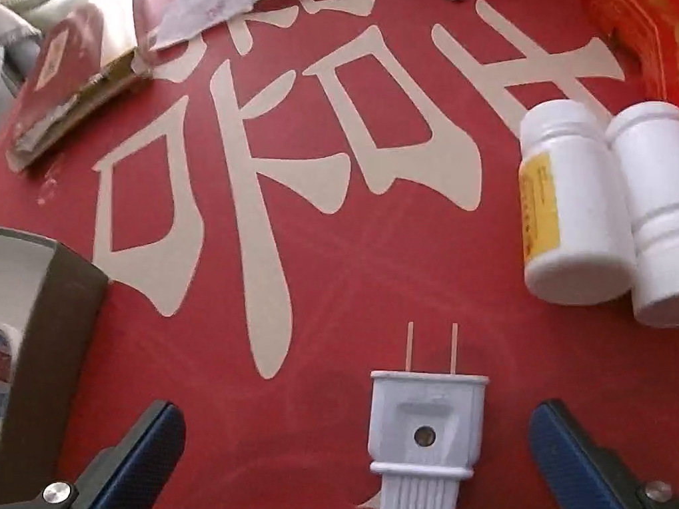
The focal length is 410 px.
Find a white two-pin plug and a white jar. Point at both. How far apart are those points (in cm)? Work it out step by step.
White two-pin plug: at (426, 420), depth ≈ 10.0 cm
White jar: at (574, 216), depth ≈ 9.7 cm
Difference in the image plane ≈ 6.6 cm
Depth difference = 10.0 − 9.7 = 0.3 cm
Total distance = √(difference in the image plane² + depth difference²) = √(6.6² + 0.3²) = 6.6 cm
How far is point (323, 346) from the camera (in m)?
0.131
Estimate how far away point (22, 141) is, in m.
0.203
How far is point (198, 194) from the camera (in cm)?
16.8
